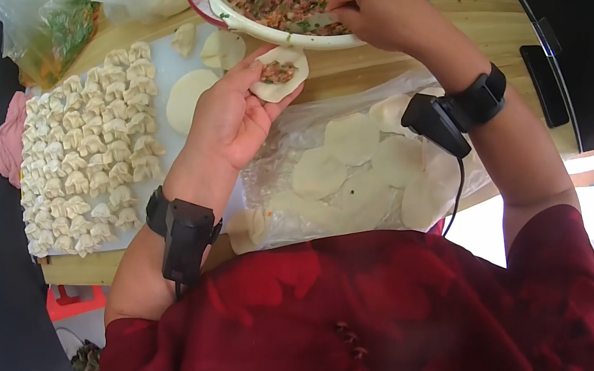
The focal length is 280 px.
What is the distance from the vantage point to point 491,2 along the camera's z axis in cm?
33.2

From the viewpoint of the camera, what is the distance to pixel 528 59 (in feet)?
1.06

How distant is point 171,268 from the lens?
0.683ft

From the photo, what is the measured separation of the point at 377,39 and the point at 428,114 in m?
0.08

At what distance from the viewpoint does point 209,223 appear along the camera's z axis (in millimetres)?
207

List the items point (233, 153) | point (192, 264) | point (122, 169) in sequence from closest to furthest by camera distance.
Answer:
1. point (192, 264)
2. point (233, 153)
3. point (122, 169)

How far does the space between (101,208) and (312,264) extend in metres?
0.30

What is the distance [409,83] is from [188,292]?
1.117 ft

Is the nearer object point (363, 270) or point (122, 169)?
point (363, 270)

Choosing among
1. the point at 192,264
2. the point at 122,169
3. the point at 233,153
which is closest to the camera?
the point at 192,264

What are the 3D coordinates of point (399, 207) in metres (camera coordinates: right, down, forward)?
(0.130, 0.030, 0.336)

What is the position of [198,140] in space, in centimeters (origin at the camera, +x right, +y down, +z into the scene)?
(-8.5, -3.8, 22.5)

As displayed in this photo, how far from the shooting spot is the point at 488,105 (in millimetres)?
184

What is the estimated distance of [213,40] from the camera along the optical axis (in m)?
0.34

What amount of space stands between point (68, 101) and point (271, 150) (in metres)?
0.35

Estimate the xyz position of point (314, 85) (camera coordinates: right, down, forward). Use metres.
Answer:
(0.023, -0.137, 0.363)

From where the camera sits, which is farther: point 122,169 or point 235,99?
point 122,169

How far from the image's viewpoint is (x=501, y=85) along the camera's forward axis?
17.7cm

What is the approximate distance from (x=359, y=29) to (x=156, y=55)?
305mm

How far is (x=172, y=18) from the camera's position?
1.225 ft

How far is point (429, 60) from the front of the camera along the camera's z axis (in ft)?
0.63

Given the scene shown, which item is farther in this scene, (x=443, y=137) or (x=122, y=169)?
(x=122, y=169)

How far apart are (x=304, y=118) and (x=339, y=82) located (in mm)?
83
